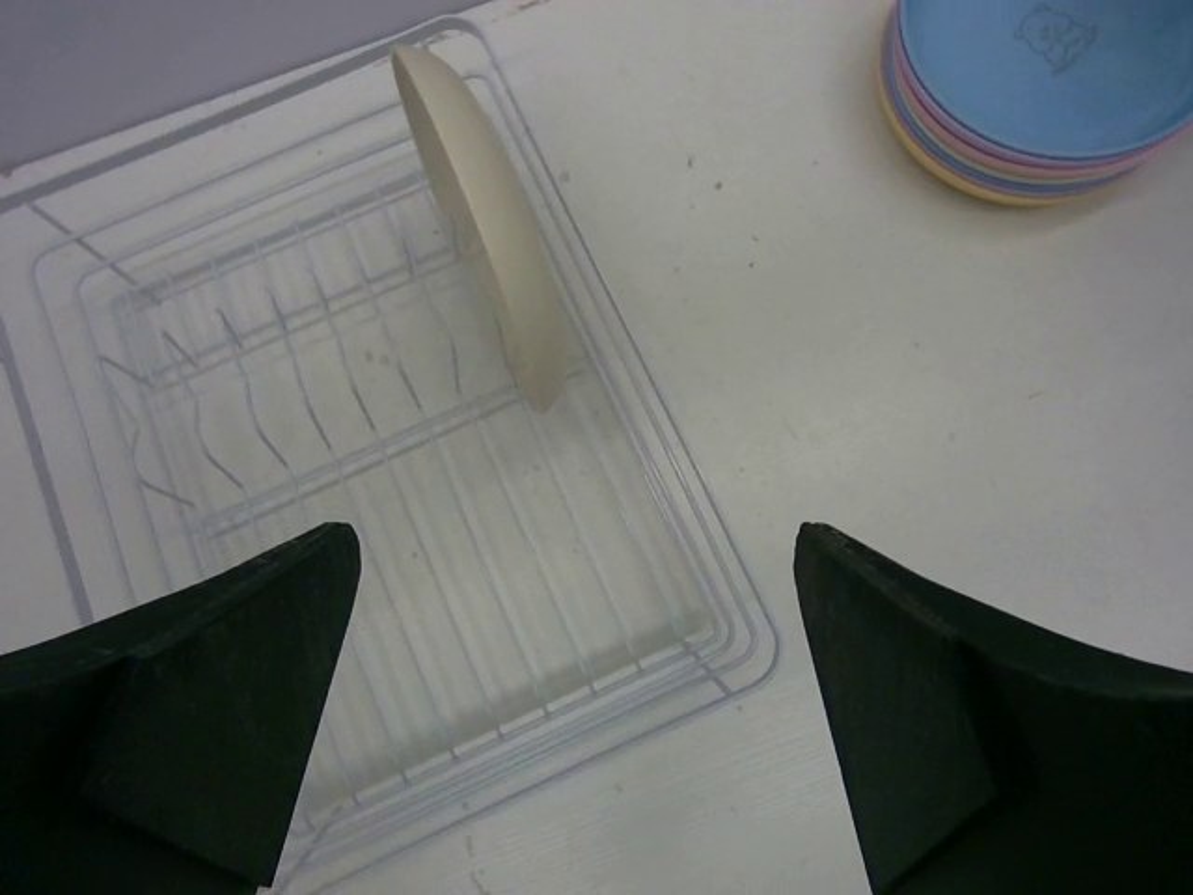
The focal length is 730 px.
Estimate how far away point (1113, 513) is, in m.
0.452
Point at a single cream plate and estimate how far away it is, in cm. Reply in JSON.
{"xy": [481, 222], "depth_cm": 29.8}
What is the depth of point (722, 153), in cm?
50.9
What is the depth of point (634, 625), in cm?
44.8
